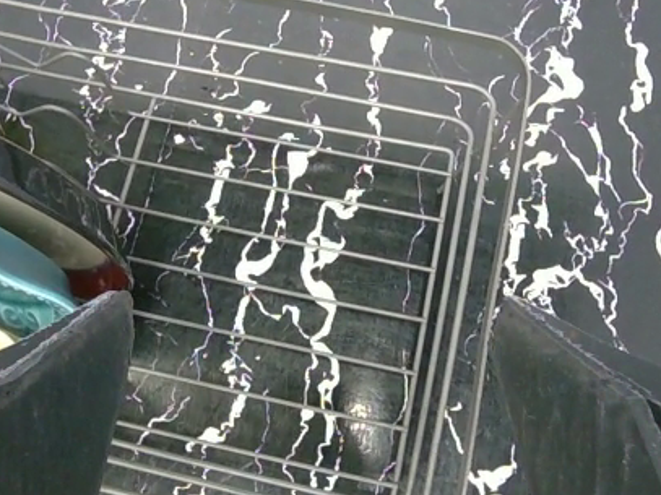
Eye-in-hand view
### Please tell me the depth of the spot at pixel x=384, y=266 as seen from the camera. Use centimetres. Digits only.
39.3

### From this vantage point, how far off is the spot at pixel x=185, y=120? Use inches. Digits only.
16.4

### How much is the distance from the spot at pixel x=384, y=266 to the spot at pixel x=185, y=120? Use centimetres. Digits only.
16.2

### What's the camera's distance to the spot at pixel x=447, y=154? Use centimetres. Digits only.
41.3

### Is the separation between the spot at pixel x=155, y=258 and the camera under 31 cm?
nope

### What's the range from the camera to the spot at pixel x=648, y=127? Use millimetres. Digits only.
419

